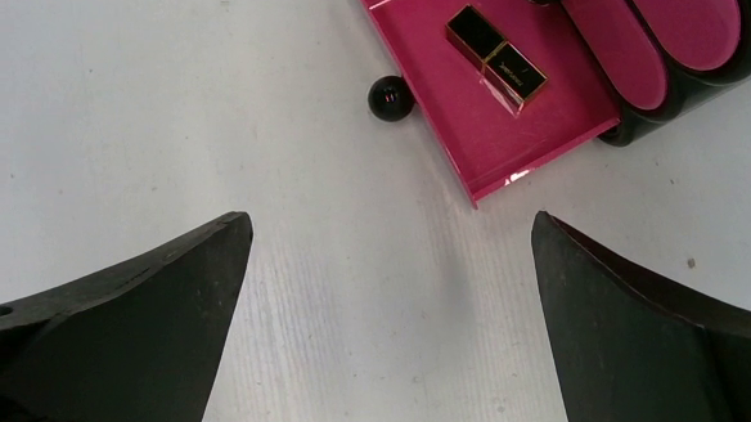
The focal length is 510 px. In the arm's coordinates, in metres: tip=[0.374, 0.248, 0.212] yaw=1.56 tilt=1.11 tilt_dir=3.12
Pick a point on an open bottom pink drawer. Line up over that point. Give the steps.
Open bottom pink drawer: at (437, 100)
Going straight down, the gripper lands at: (398, 260)
Offset right in the image ≈ 0.026 m
Offset up in the image ≈ 0.107 m
Image right, in the arm's axes = (cos(yaw), sin(yaw)) = (cos(1.56), sin(1.56)) = (0.011, 1.000)
Image up, in the arm's axes = (-sin(yaw), cos(yaw)) = (-1.000, 0.011)
Move = offset right × image right + offset up × image up = 0.026 × (0.011, 1.000) + 0.107 × (-1.000, 0.011) = (-0.107, 0.027) m
New position = tip + move = (0.374, 0.248) + (-0.107, 0.027) = (0.267, 0.275) m
Length of the move = √((-0.107)² + 0.027²) = 0.110 m
Lined up before the move (within 0.02 m)? 0.110 ≥ 0.02, so no
